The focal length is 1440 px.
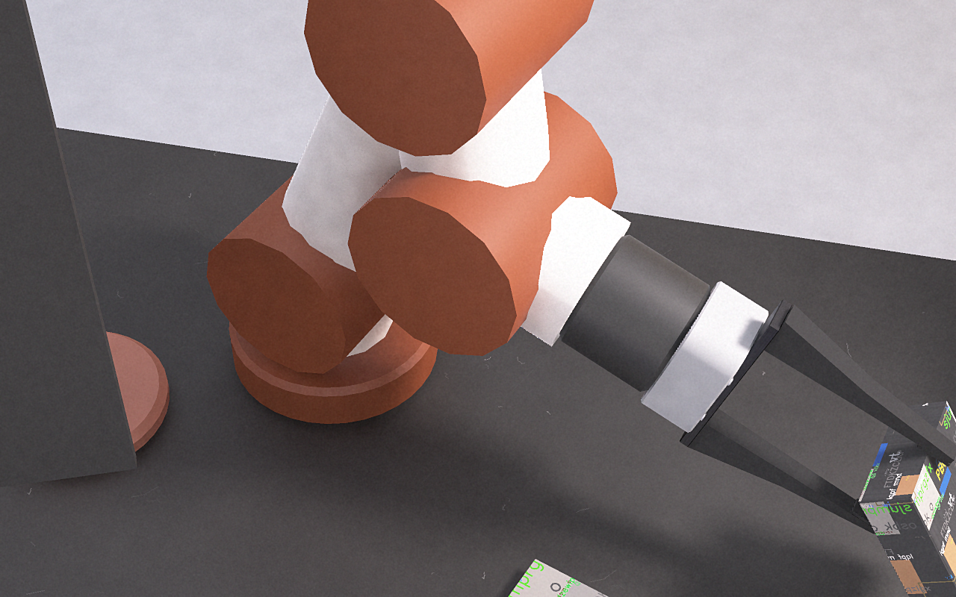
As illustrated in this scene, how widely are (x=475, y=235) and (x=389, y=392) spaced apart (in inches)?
9.28

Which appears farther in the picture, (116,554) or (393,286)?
(116,554)

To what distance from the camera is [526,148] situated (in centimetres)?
75.4

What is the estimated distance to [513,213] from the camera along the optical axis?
75.0cm

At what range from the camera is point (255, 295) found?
2.953ft

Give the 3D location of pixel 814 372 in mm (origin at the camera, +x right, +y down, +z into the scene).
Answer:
(176, 38, 756)

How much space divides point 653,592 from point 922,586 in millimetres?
163

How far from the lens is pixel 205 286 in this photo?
1039 millimetres

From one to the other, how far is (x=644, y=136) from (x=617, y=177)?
10.8 centimetres

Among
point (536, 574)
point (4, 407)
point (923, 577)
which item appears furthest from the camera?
point (536, 574)

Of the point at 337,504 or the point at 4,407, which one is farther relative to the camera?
the point at 337,504

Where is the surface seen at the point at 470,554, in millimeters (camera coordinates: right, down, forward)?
(-4, 156, 877)

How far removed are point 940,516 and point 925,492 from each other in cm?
2.0

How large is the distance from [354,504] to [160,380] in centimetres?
15.9

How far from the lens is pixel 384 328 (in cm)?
95.2

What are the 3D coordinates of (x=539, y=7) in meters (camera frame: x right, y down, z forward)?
(0.030, -0.144, 0.713)

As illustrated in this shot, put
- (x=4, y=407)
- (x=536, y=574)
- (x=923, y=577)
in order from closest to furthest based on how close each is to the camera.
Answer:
(x=4, y=407)
(x=923, y=577)
(x=536, y=574)

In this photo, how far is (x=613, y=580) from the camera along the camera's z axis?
86.6 cm

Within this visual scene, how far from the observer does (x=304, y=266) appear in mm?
857

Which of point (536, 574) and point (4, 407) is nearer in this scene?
point (4, 407)

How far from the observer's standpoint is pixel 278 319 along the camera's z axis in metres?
0.90

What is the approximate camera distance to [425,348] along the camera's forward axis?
0.95 m

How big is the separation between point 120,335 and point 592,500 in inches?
13.35
